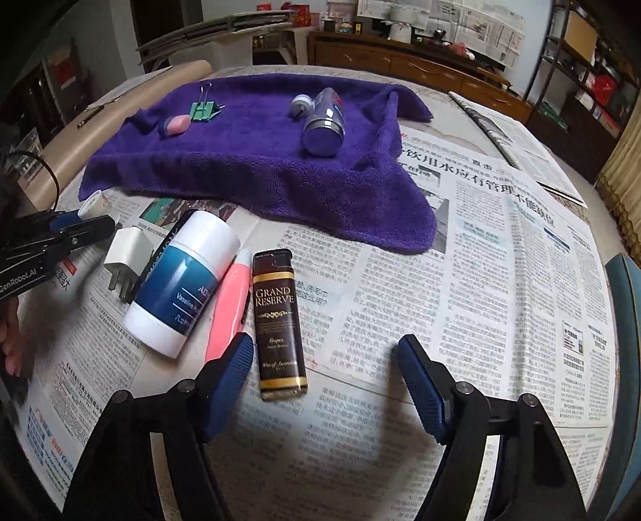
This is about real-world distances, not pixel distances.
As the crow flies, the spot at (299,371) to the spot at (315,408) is 2.1 cm.
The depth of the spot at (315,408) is 10.6 cm.
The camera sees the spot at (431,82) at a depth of 131.0 cm.
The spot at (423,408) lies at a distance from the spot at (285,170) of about 13.9 cm.
